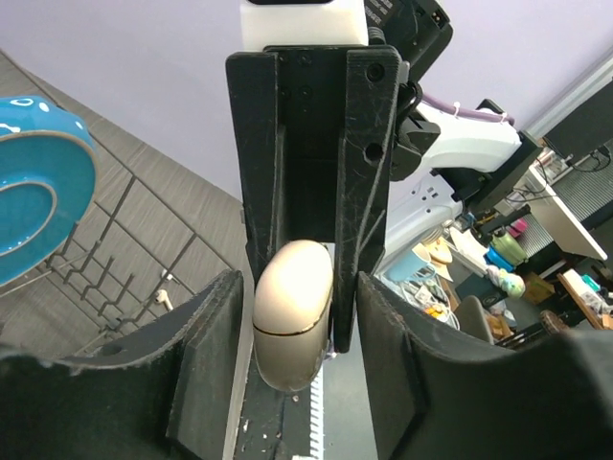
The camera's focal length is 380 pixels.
does the spot at pixel (188, 105) sit further than 100 cm away from the lens Answer: No.
Less than 130 cm from the camera: is that where the spot at pixel (568, 53) is? Answer: Yes.
Measure the spot at pixel (420, 322) to the spot at pixel (568, 53), straight line. (Unit: cm) Digits only. Answer: 77.4
Is the spot at pixel (329, 169) or is the spot at pixel (600, 92) the farther one from the camera? Answer: spot at pixel (600, 92)
Measure the straight-line distance from the spot at pixel (126, 241) to the spot at pixel (600, 92). (Unit: cm) Digits only. Answer: 95.6
Give me the range from the camera to the spot at pixel (341, 284). (Unit: cm) Digits only. Answer: 14.4
Which one is less deep in the scene, the spot at pixel (126, 241) or the spot at pixel (420, 322)? Answer: spot at pixel (420, 322)
